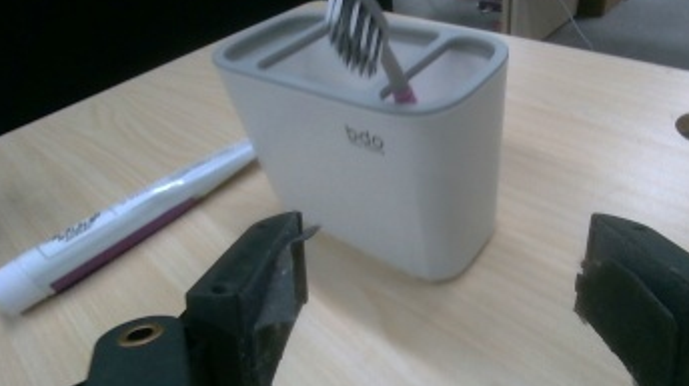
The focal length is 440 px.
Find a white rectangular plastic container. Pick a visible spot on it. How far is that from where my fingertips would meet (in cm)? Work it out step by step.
Where the fingertips would meet: pixel (438, 235), depth ≈ 11.2 cm
White rectangular plastic container: pixel (381, 165), depth ≈ 20.0 cm
Forward = object depth - fingertip depth = 20.0 - 11.2 = 8.8 cm
Right of the fingertips ≈ -1.9 cm
Down from the fingertips ≈ -2.7 cm
Total distance = sqrt(forward^2 + right^2 + down^2) = sqrt(8.8^2 + (-1.9)^2 + (-2.7)^2) = 9.4 cm
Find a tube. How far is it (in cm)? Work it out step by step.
Position in the image: (79, 251)
Edge pixels: (110, 206), (132, 244)
Size in pixels = sqrt((132 - 110)^2 + (244 - 206)^2) = 44 px
Actual size ≈ 2.8 cm
Distance from the camera = focal length * actual size / size in pixels = 440 * 2.8 / 44 = 28.0 cm
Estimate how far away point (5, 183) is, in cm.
36.9
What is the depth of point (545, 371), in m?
0.20
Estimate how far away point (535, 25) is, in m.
1.76
